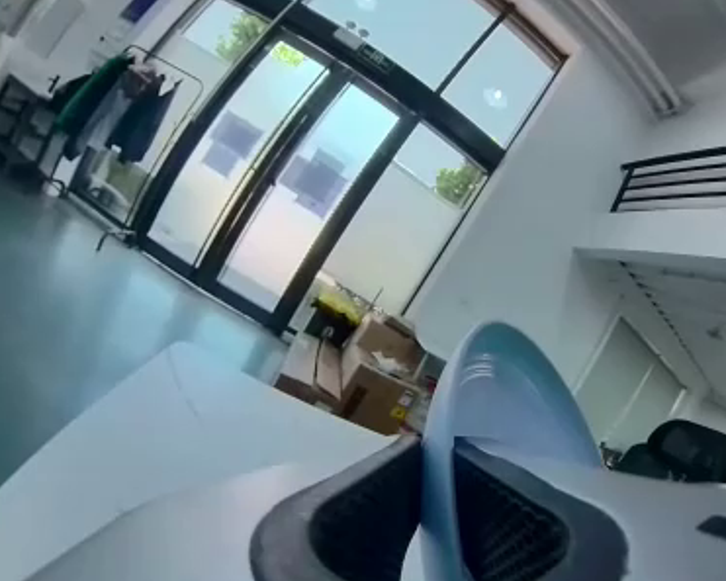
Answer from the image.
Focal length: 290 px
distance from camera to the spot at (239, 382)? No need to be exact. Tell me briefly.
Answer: Somewhere near 0.5 m.
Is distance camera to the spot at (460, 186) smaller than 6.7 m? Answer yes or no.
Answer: Yes.
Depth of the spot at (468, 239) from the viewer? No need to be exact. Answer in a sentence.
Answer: The depth is 2.5 m.
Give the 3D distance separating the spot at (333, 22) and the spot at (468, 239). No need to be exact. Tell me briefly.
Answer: ~2.5 m
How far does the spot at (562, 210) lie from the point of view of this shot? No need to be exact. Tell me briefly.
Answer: 2.5 m or so.
